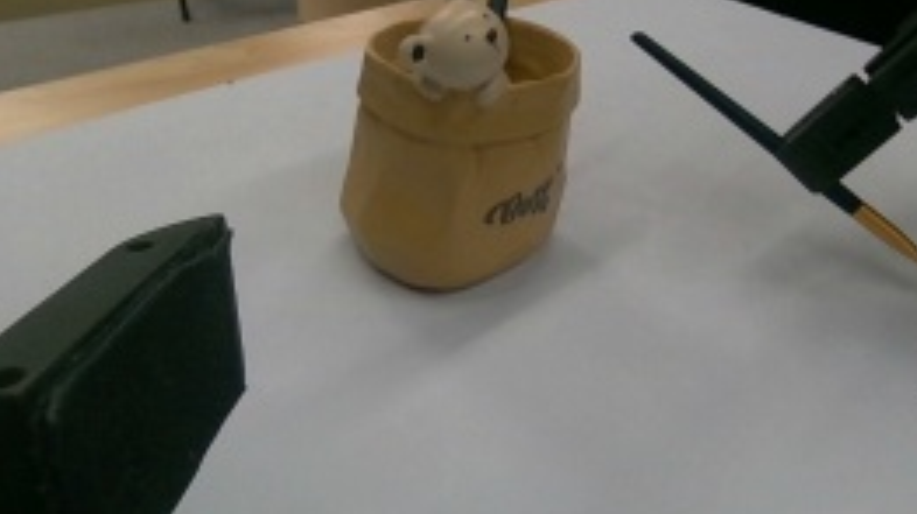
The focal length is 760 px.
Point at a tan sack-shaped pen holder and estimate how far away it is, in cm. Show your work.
Pixel: (453, 183)
Edge pixels: (354, 136), (565, 168)
Span in pixels = sqrt((565 - 354)**2 + (168 - 136)**2) = 213 px
Physical span ~ 7.5 cm
Depth = focal length * physical span / span in pixels = 760 * 7.5 / 213 = 26.8 cm
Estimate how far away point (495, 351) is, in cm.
25.2
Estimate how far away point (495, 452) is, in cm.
21.8
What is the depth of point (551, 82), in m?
0.25
